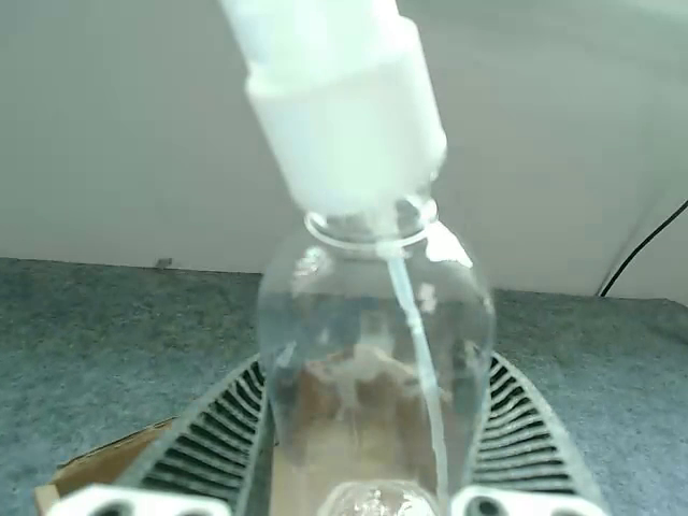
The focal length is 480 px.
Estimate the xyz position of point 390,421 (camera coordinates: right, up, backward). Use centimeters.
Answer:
(0.7, -3.2, -9.5)

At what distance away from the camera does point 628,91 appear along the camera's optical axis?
1.205ft

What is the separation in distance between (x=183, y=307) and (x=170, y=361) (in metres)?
0.055

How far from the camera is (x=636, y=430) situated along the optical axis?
29.8 cm

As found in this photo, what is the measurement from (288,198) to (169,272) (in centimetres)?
10.3

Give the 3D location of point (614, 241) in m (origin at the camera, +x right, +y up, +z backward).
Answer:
(0.229, 0.015, -0.433)

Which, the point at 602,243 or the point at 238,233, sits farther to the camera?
the point at 602,243

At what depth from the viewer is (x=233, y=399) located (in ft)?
0.304

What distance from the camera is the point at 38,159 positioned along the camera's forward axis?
31.7 cm

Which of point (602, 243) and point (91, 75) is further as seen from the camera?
point (602, 243)

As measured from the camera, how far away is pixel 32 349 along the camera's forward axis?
26.2 cm

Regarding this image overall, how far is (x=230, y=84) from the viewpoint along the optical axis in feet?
1.044

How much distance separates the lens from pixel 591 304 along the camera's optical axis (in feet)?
1.471

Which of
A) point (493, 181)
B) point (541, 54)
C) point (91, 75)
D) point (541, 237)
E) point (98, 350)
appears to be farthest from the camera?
point (541, 237)

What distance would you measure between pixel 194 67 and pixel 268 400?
0.272 meters

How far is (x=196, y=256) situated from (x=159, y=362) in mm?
112

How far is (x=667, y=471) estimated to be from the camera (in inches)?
10.61

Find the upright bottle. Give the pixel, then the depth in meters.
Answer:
[376,324], 0.093 meters
